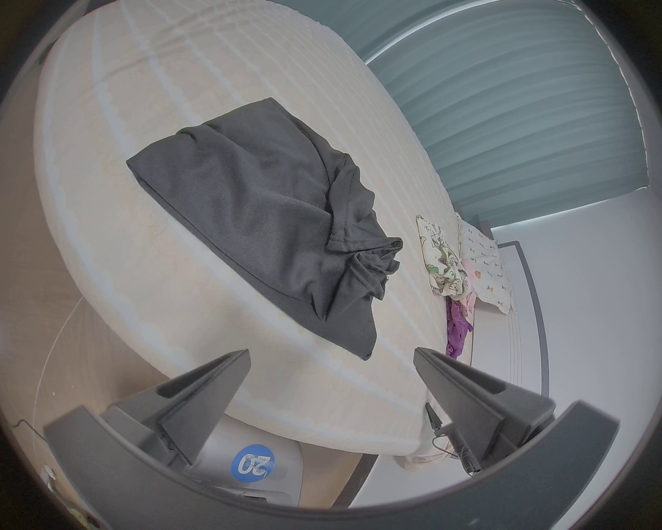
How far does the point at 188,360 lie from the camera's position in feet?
0.34

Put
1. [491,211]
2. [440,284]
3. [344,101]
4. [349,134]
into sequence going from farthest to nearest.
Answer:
1. [491,211]
2. [440,284]
3. [344,101]
4. [349,134]

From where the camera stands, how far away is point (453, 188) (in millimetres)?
1345

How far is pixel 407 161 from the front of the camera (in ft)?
1.86

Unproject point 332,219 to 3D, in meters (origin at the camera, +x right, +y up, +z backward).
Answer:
(0.002, 0.048, -0.187)

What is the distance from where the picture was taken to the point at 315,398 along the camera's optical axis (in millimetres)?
169

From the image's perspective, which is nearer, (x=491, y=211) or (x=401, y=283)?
(x=401, y=283)

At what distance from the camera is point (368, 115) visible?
0.43m

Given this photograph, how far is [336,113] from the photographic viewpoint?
1.020 ft

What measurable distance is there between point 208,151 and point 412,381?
488 mm

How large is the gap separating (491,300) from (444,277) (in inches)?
27.84

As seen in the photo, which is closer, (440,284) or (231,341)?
(231,341)

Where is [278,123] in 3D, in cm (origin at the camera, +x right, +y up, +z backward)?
(-6.2, 17.1, -17.7)

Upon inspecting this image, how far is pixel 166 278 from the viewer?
0.340 ft

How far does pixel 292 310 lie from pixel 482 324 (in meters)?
1.22

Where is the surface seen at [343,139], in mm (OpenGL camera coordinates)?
(25, 243, -302)

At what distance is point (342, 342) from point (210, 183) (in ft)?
0.67

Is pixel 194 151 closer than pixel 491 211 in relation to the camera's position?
Yes

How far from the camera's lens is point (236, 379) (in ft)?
0.25

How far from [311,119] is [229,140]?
19.1 centimetres

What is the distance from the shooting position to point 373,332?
0.23 m

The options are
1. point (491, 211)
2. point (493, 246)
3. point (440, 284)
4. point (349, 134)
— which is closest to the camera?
point (349, 134)
